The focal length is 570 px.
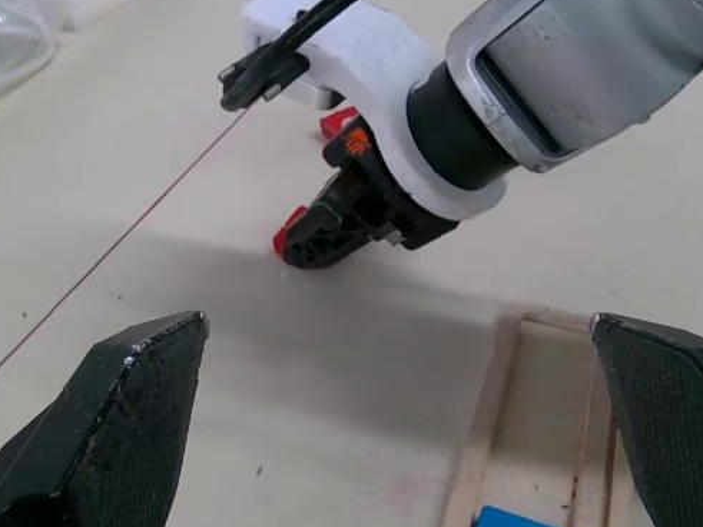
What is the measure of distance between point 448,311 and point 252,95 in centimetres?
12.6

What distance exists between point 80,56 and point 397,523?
42.2cm

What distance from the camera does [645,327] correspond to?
0.289 feet

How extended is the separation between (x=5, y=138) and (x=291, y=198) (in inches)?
8.06

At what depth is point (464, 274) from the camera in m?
0.27

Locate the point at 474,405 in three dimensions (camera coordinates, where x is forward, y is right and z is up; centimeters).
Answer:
(21.7, 4.8, -5.6)

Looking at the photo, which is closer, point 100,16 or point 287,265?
point 287,265

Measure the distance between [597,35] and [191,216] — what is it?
0.22m

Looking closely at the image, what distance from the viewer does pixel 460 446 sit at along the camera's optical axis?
206mm

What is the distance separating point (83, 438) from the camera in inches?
2.35

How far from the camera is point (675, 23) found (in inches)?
5.76

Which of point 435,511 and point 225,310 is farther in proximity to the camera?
point 225,310

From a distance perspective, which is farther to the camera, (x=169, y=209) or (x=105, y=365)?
(x=169, y=209)

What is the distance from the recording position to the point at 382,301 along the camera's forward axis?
0.26m

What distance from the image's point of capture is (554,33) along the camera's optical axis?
6.19 inches

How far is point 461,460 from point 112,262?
0.19 m

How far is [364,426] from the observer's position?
0.21 metres

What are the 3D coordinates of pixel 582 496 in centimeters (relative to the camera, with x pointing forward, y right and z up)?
(19.0, 8.0, -8.1)

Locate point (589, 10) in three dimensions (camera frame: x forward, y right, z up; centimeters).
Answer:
(15.1, 6.3, 6.7)

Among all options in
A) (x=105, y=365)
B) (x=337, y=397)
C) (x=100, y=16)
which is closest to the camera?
(x=105, y=365)

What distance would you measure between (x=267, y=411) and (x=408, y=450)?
5.7cm

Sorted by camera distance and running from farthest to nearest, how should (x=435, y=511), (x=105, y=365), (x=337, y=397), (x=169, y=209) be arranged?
(x=169, y=209) > (x=337, y=397) > (x=435, y=511) > (x=105, y=365)

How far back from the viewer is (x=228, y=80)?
19.3 cm
